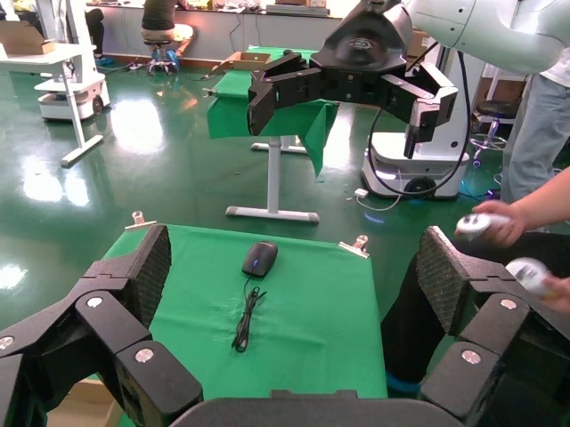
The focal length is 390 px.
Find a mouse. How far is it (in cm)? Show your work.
Position in the image: (260, 258)
Endpoints: (247, 252), (273, 265)
Apparent size = √((273 − 247)² + (265 − 252)²) = 29 px
Actual size ≈ 6.3 cm
Depth = focal length × actual size / apparent size = 390 × 6.3 / 29 = 84.7 cm
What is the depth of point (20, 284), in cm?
179.2
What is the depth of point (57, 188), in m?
2.517
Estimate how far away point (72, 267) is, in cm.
190.4
